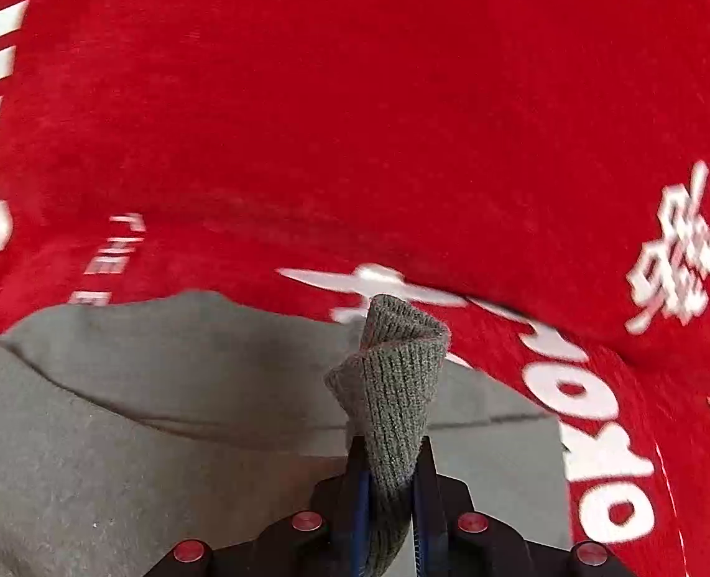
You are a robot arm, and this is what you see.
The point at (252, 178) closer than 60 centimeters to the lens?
Yep.
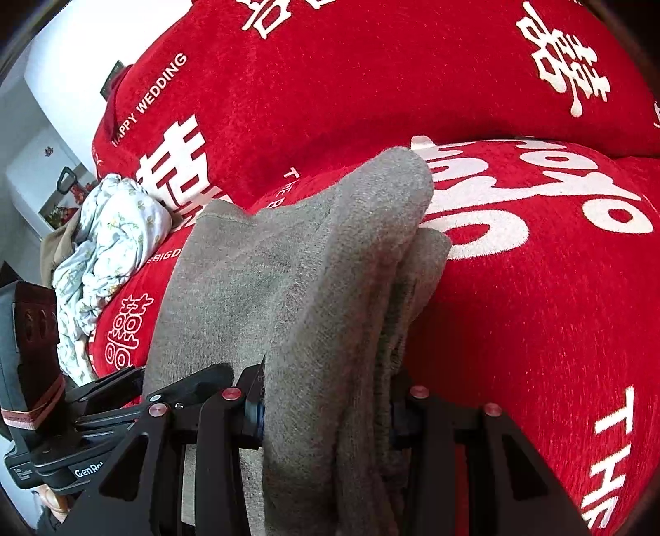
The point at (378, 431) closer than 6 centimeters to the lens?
Nope.
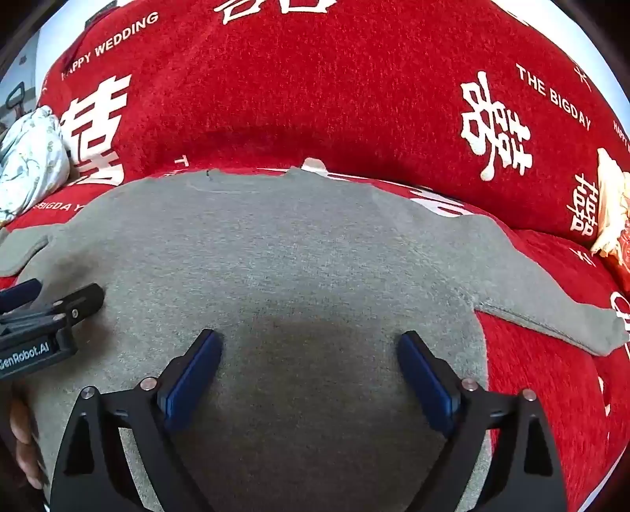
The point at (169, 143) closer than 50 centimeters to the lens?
Yep.
